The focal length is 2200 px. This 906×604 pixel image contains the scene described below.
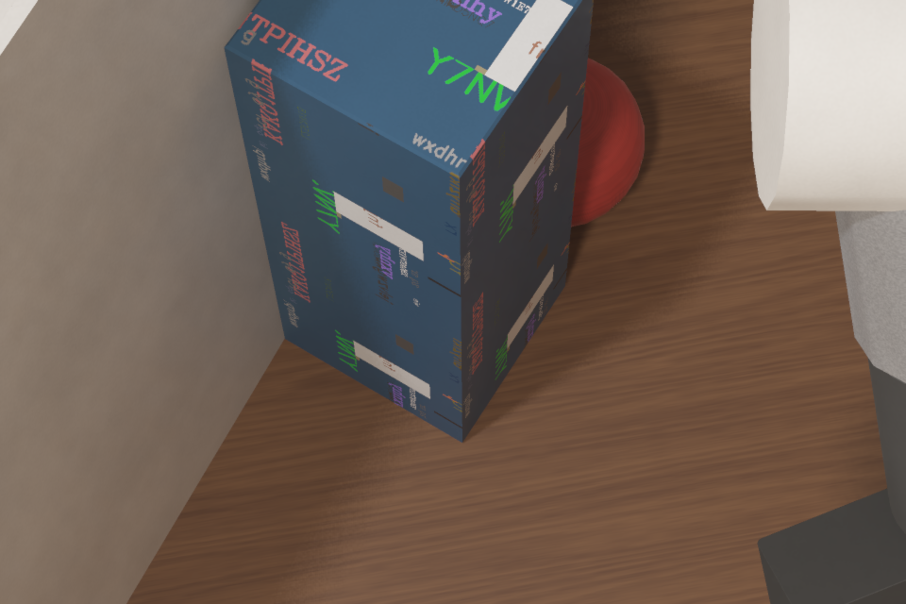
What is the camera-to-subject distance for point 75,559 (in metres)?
0.643

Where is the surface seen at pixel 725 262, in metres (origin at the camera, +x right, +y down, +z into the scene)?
(0.094, -0.014, 0.760)

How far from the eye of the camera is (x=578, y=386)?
743mm

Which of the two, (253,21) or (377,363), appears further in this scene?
(377,363)

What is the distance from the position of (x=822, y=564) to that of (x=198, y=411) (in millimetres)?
246

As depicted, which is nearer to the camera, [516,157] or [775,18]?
[775,18]

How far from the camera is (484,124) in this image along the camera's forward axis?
55.5 centimetres

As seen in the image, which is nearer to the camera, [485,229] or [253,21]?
[253,21]

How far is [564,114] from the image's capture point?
24.39 inches

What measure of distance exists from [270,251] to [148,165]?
130mm

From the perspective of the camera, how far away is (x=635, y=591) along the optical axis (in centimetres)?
71.5

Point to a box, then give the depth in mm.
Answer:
[414, 182], 568 mm

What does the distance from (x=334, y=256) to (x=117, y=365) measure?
0.082 metres

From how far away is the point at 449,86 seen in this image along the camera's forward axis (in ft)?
1.834

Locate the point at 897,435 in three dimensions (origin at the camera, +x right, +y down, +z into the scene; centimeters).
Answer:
(9.8, 3.0, 48.6)

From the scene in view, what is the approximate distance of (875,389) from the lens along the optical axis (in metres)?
0.487

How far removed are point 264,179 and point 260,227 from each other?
4.0cm

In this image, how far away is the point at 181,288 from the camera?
2.041 feet
